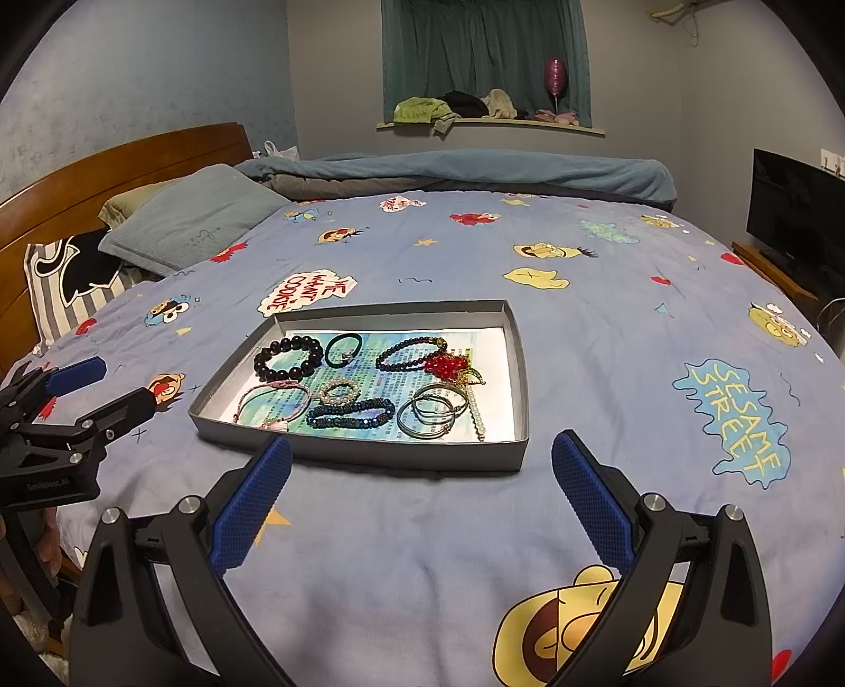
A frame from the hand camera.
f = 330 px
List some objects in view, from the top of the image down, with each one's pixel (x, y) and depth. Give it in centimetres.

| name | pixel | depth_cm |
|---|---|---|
| blue blanket | [646, 180] | 85.7 |
| blue pillow | [194, 219] | 78.5 |
| black beaded bracelet | [416, 364] | 31.4 |
| red beaded ornament | [447, 367] | 30.3 |
| black beaded bracelet | [306, 368] | 32.6 |
| silver bangle | [326, 398] | 29.4 |
| gray shallow box | [209, 405] | 27.4 |
| black beaded bracelet | [315, 418] | 27.5 |
| silver bangle | [431, 418] | 26.0 |
| pink bracelet | [281, 424] | 27.0 |

